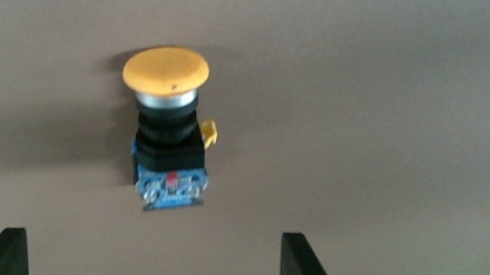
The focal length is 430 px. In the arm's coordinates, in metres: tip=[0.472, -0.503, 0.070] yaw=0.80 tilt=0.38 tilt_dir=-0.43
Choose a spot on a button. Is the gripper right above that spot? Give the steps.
Button: pixel (168, 123)
Going straight down, the gripper lands at: (145, 173)
Error right in the picture ≈ 0.012 m
Error up in the picture ≈ 0.027 m
Picture right, in the arm's axes = (cos(yaw), sin(yaw)) = (cos(0.80), sin(0.80)) = (0.697, 0.717)
Picture up, in the arm's axes = (-sin(yaw), cos(yaw)) = (-0.717, 0.697)
Move = error right × picture right + error up × picture up = 0.012 × (0.697, 0.717) + 0.027 × (-0.717, 0.697) = (-0.011, 0.027) m
New position = tip + move = (0.472, -0.503) + (-0.011, 0.027) = (0.461, -0.476) m
Distance to move = √((-0.011)² + 0.027²) = 0.029 m
Lined up (within 0.02 m)? 0.029 ≥ 0.02, so no
